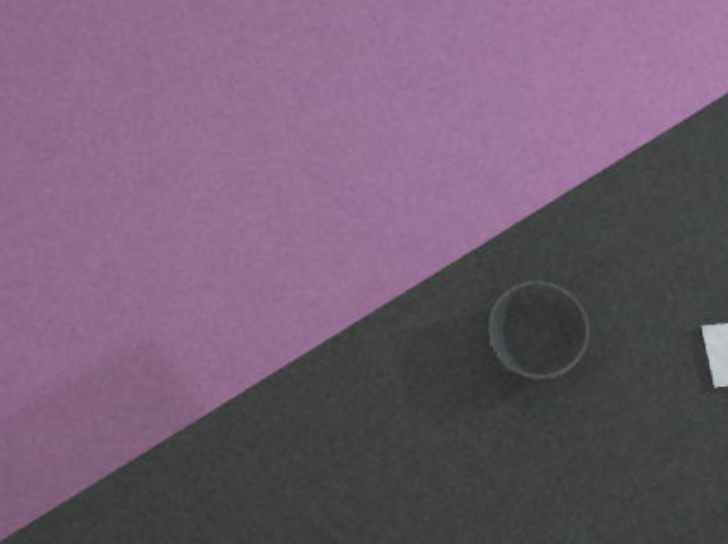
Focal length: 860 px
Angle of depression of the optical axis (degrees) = 69
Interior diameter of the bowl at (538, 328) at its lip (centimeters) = 10.6
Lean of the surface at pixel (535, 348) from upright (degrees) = 90
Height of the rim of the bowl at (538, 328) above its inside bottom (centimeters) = 4.4
